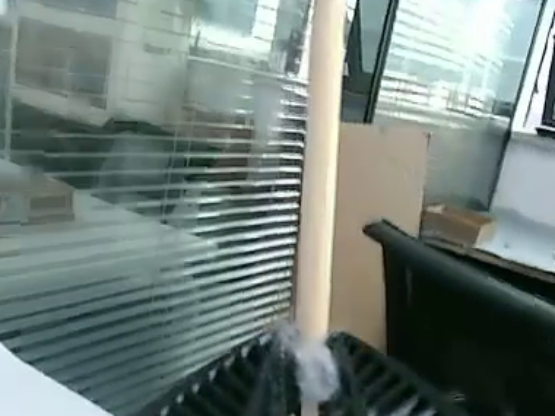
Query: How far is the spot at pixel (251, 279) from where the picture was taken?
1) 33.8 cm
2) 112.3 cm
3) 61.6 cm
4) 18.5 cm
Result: 2)
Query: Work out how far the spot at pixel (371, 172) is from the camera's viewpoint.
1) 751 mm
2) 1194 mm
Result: 2)
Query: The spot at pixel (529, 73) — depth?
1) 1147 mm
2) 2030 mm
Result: 2)
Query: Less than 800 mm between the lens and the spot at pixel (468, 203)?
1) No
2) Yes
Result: 1)
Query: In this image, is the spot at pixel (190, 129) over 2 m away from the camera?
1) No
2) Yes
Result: 1)
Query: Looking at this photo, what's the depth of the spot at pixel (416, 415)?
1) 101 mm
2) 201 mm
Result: 1)
